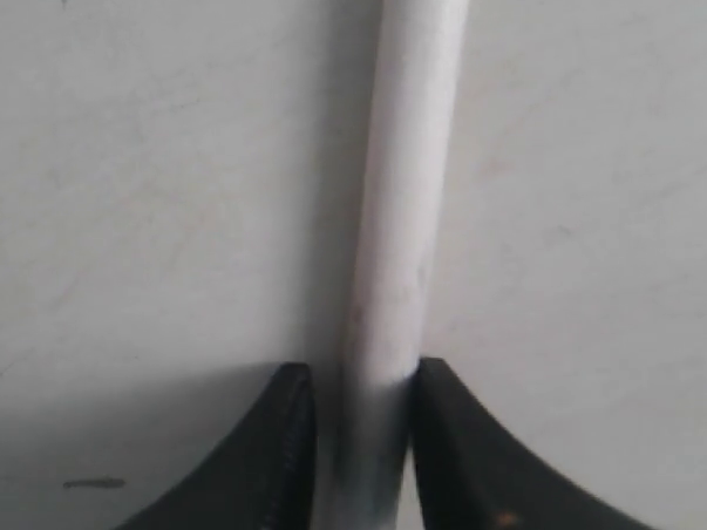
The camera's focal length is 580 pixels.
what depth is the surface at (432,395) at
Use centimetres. 10.1 centimetres
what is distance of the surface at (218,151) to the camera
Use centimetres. 11.0 centimetres
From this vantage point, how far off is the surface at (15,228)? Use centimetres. 11.5 centimetres
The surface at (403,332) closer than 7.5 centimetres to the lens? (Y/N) N
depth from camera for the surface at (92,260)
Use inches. 4.6 inches
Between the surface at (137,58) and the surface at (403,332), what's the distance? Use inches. 2.8 inches
